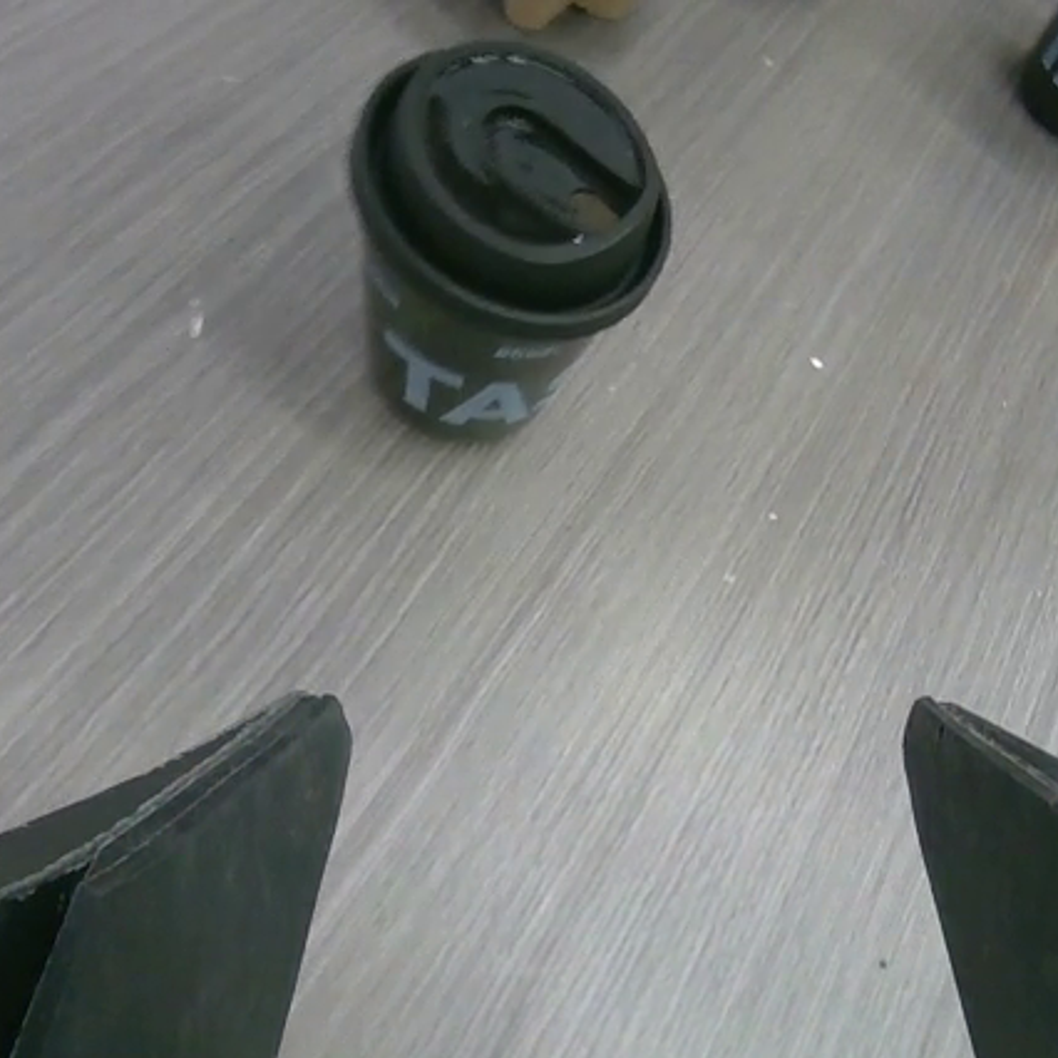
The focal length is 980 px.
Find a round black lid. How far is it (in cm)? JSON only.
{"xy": [520, 167], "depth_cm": 25.2}
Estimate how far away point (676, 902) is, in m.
0.312
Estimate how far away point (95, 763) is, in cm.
27.0
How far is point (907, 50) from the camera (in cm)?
51.6
